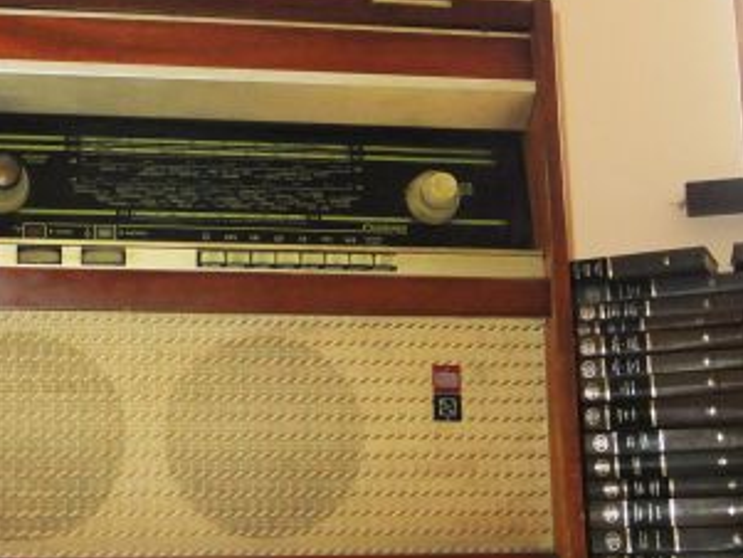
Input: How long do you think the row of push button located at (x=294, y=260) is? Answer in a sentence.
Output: In real life, the row of push button located at (x=294, y=260) is about 0.20 m long.
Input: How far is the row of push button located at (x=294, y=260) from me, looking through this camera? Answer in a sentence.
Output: The distance from the camera to the row of push button located at (x=294, y=260) comes out to 1.79 m.
